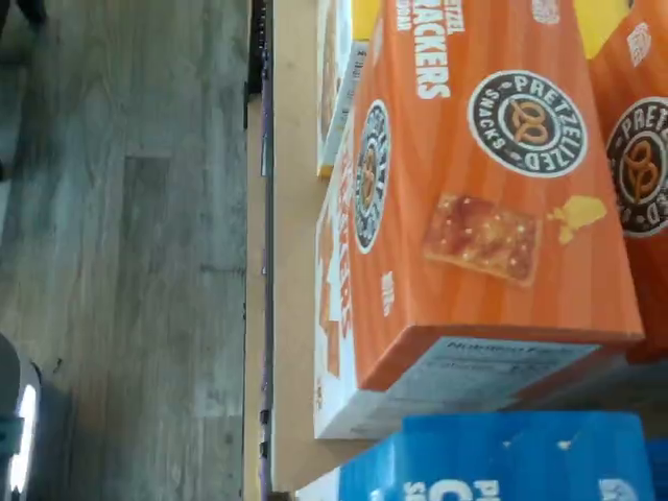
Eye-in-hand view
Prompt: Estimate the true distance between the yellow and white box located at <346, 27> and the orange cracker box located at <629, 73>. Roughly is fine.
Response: 6 inches

